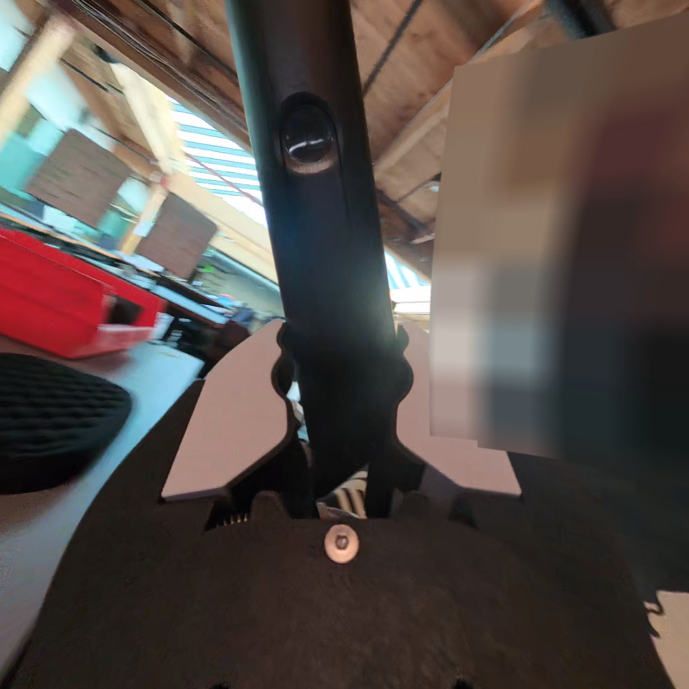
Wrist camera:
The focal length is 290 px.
nearer to lens (point (289, 265) / point (141, 74)): point (289, 265)
point (349, 321) or point (145, 18) in front: point (349, 321)
farther from camera (point (321, 447) vs point (136, 426)): point (136, 426)
point-to-point distance point (321, 447)–point (349, 321): 0.054 m
point (301, 381) depth value: 0.117 m
distance point (289, 265) to point (145, 18): 5.382 m
